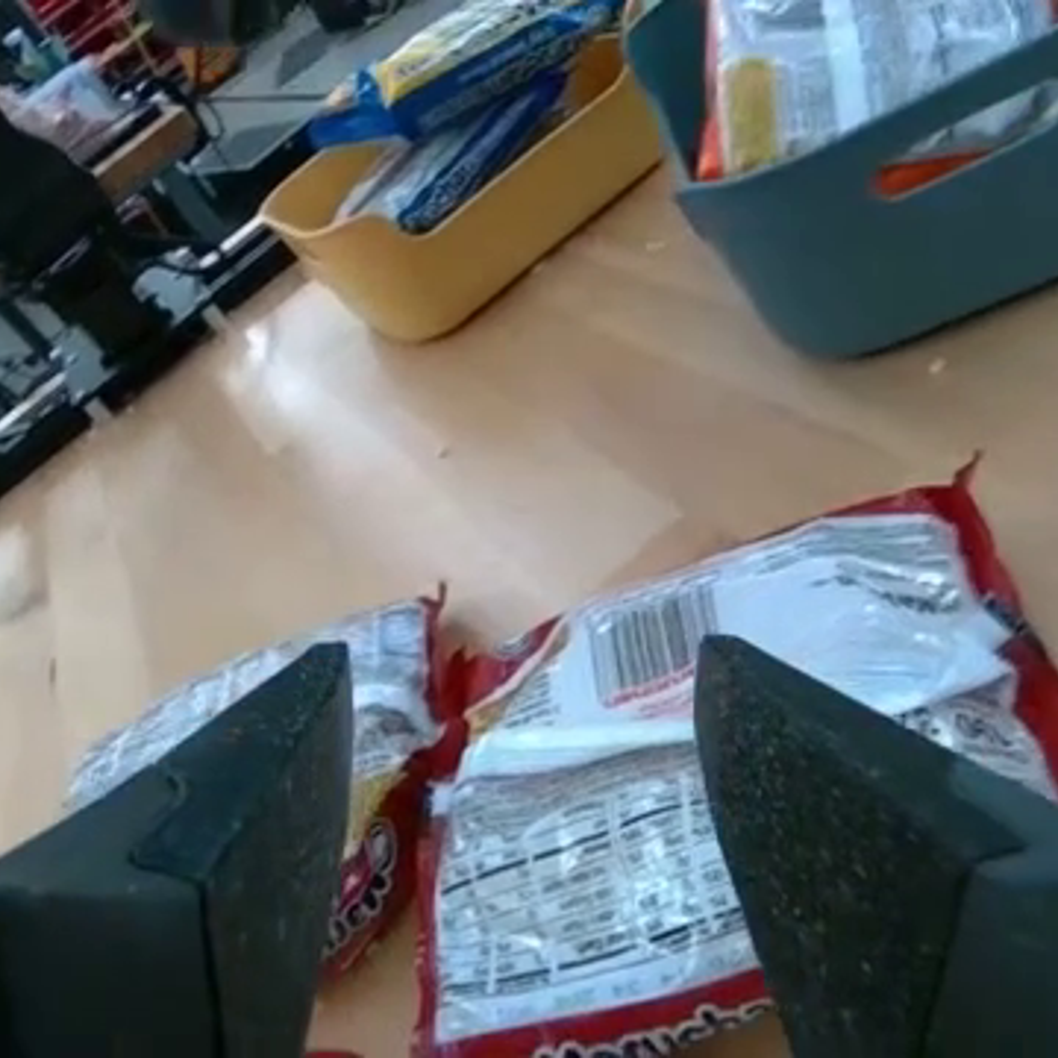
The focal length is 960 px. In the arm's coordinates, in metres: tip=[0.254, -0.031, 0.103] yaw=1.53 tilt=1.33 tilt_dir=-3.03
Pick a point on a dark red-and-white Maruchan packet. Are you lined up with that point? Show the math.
Dark red-and-white Maruchan packet: at (589, 953)
Going straight down, the gripper lands: below the image
Gap right in the image ≈ -0.033 m
Gap up in the image ≈ 0.020 m
Image right, in the arm's axes = (cos(yaw), sin(yaw)) = (cos(1.53), sin(1.53)) = (0.041, 0.999)
Image up, in the arm's axes = (-sin(yaw), cos(yaw)) = (-0.999, 0.041)
Move = gap right × image right + gap up × image up = -0.033 × (0.041, 0.999) + 0.020 × (-0.999, 0.041) = (-0.021, -0.032) m
Goal = tip + move = (0.254, -0.031) + (-0.021, -0.032) = (0.233, -0.063) m
Distance to move = √((-0.021)² + (-0.032)²) = 0.038 m
Lined up (within 0.02 m)? 0.038 ≥ 0.02, so no
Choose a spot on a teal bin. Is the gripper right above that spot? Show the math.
Teal bin: at (862, 265)
Going straight down, the gripper lands: below the image
Gap right in the image ≈ 0.083 m
Gap up in the image ≈ 0.185 m
Image right, in the arm's axes = (cos(yaw), sin(yaw)) = (cos(1.53), sin(1.53)) = (0.041, 0.999)
Image up, in the arm's axes = (-sin(yaw), cos(yaw)) = (-0.999, 0.041)
Move = gap right × image right + gap up × image up = 0.083 × (0.041, 0.999) + 0.185 × (-0.999, 0.041) = (-0.181, 0.091) m
Goal = tip + move = (0.254, -0.031) + (-0.181, 0.091) = (0.073, 0.060) m
Distance to move = √((-0.181)² + 0.091²) = 0.203 m
Lined up (within 0.02 m)? 0.203 ≥ 0.02, so no
